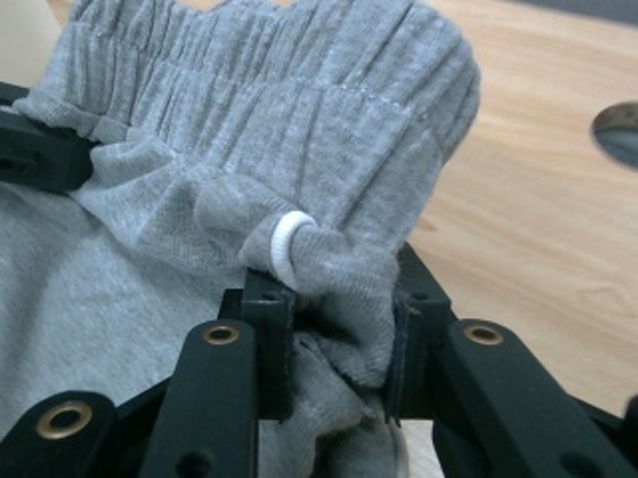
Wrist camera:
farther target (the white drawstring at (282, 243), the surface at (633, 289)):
the surface at (633, 289)
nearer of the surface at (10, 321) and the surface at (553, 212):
the surface at (10, 321)
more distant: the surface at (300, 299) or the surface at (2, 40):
the surface at (2, 40)
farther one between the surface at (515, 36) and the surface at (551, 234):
the surface at (515, 36)
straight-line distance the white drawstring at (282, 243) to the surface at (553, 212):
17.1cm
